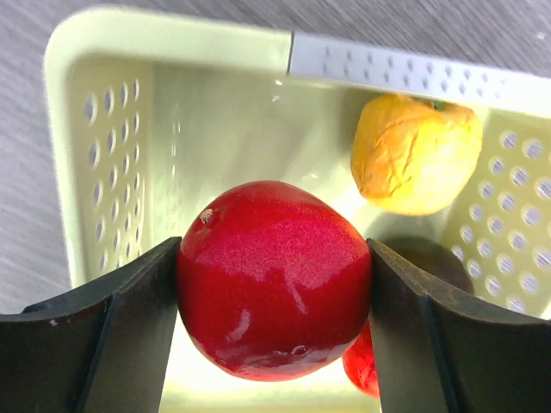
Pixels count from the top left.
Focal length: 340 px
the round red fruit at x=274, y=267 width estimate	6.8cm
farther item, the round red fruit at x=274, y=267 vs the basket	the basket
